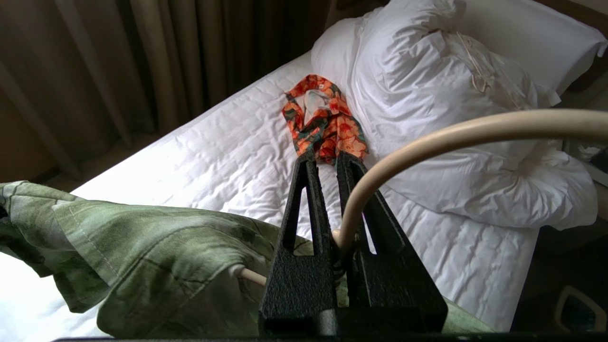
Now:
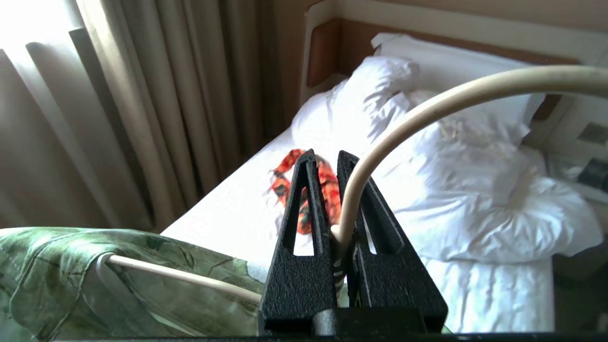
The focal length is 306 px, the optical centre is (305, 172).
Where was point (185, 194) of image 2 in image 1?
[190, 100]
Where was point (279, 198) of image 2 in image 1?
[287, 123]
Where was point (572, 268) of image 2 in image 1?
[552, 242]
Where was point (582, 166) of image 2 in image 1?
[599, 148]
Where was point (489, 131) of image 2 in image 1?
[519, 93]
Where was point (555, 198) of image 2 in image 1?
[563, 173]
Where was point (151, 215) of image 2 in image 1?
[154, 117]
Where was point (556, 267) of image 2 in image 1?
[540, 238]
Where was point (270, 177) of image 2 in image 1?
[281, 100]
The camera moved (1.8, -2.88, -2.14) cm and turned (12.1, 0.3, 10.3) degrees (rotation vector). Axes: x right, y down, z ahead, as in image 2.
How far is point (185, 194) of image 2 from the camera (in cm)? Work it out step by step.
In image 1: (190, 100)
Lens distortion: small
Without the rotation = (190, 100) rotated by (-12.1, -0.3, -10.3) degrees = (185, 187)
Parallax in y = 187 − 194 = -7 px, too small to triangulate
Estimated depth ≈ 184.1 cm
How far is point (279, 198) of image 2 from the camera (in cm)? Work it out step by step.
In image 1: (287, 123)
Lens distortion: small
Without the rotation = (287, 123) rotated by (-12.1, -0.3, -10.3) degrees = (283, 192)
Parallax in y = 192 − 198 = -6 px, too small to triangulate
Estimated depth ≈ 118.6 cm
